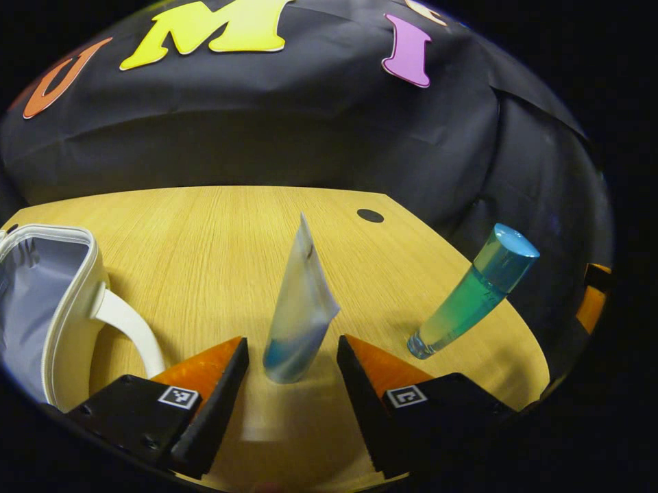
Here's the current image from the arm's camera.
camera proximity the white loop handle at (x=131, y=323) vs the point at (x=254, y=289) - The white loop handle at (x=131, y=323)
the white loop handle at (x=131, y=323)–the point at (x=299, y=174) distance - 0.43 metres
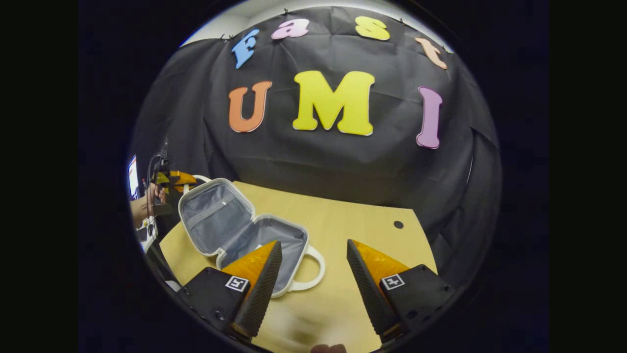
camera proximity the point at (x=214, y=281) vs the pale wood-grain table at (x=352, y=220) - The point at (x=214, y=281)
the pale wood-grain table at (x=352, y=220)–the point at (x=310, y=146) distance - 0.45 metres
